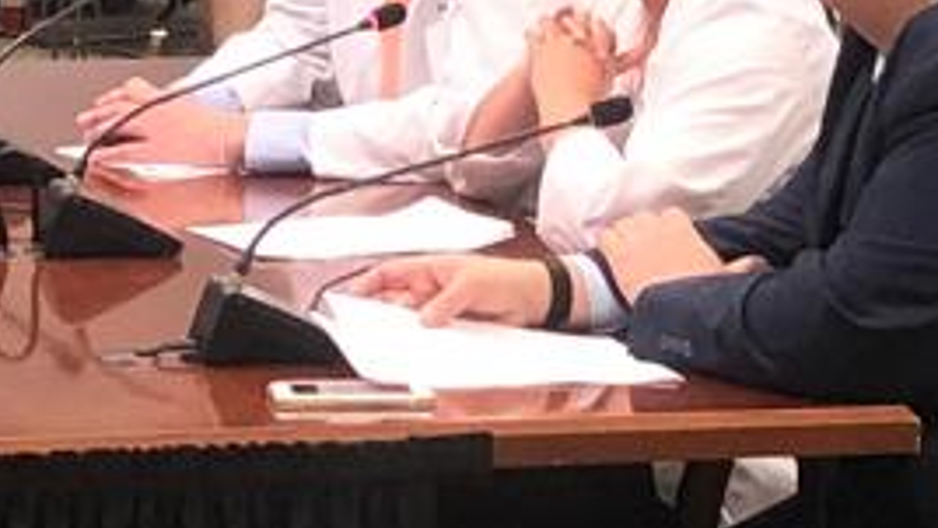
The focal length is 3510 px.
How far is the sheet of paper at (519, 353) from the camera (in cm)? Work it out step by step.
Edges: (313, 317), (678, 381)
Actual size across the view ≈ 30.0 cm
Size in pixels = √((678 − 313)² + (381 − 317)²) = 371 px
Distance = focal length × actual size ÷ size in pixels = 3510 × 30.0 ÷ 371 = 283.8 cm
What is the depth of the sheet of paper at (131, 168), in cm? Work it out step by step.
Edges: (58, 157), (225, 175)
Actual size across the view ≈ 18.0 cm
Size in pixels = √((225 − 58)² + (175 − 157)²) = 168 px
Distance = focal length × actual size ÷ size in pixels = 3510 × 18.0 ÷ 168 = 376.1 cm
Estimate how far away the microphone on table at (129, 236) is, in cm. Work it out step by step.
Edges: (35, 241), (403, 7)
Actual size across the view ≈ 40.1 cm
Size in pixels = √((403 − 35)² + (241 − 7)²) = 436 px
Distance = focal length × actual size ÷ size in pixels = 3510 × 40.1 ÷ 436 = 322.8 cm
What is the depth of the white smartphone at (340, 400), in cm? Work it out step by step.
Edges: (266, 397), (434, 397)
Actual size across the view ≈ 12.7 cm
Size in pixels = 434 − 266 = 168 px
Distance = focal length × actual size ÷ size in pixels = 3510 × 12.7 ÷ 168 = 265.3 cm
